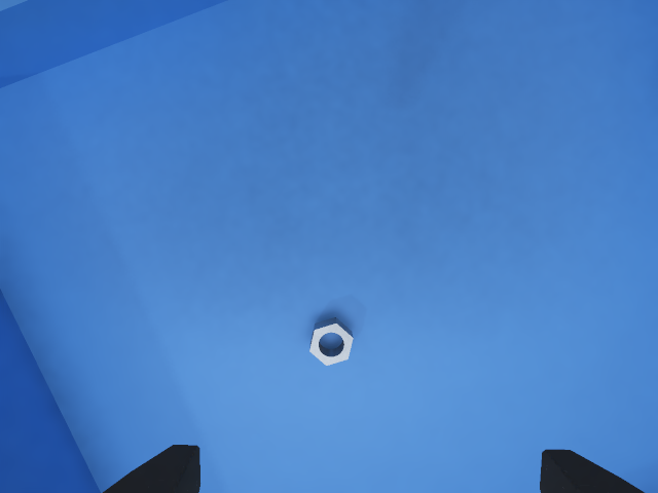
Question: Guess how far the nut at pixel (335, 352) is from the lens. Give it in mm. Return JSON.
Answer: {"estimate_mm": 201}

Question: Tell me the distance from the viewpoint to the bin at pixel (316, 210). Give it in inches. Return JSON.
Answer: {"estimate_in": 7.7}

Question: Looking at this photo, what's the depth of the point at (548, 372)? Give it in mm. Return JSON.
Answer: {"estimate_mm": 210}

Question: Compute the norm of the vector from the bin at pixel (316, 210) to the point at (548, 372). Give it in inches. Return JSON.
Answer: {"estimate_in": 4.8}

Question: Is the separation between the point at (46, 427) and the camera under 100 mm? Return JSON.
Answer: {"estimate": false}

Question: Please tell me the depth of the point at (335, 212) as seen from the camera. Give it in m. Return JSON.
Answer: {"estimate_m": 0.197}

